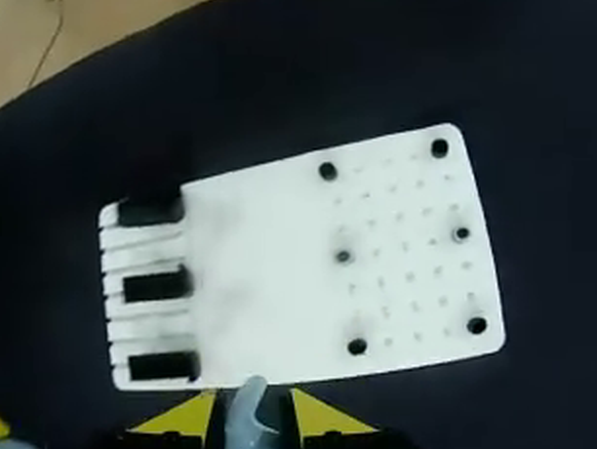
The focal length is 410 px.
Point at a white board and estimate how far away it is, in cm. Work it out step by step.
Location: (305, 264)
Opposite edges: (274, 162), (315, 379)
Apparent size = √((315 − 274)² + (379 − 162)²) = 221 px
True size ≈ 15.6 cm
Distance from the camera = focal length × true size / apparent size = 410 × 15.6 / 221 = 28.9 cm
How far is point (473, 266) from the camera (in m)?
0.247
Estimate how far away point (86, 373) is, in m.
0.332
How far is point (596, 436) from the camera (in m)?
0.204
